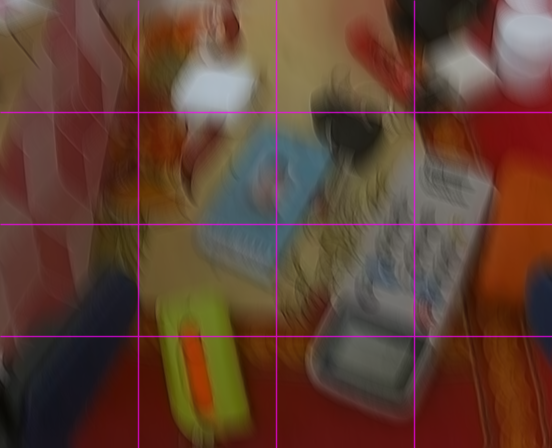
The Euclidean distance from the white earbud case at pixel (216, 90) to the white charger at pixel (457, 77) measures 15.6 cm.
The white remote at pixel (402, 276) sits 23.0 cm from the camera.
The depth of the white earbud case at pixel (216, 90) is 30.7 cm.
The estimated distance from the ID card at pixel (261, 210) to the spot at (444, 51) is 14.6 cm.
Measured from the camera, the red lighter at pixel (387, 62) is 28.4 cm away.
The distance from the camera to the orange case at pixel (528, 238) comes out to 19.9 cm.
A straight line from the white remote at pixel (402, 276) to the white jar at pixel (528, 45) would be 14.7 cm long.
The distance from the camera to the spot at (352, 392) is 21.4 cm.
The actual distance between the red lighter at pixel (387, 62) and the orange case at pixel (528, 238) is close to 14.7 cm.
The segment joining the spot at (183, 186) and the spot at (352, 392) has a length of 16.5 cm.
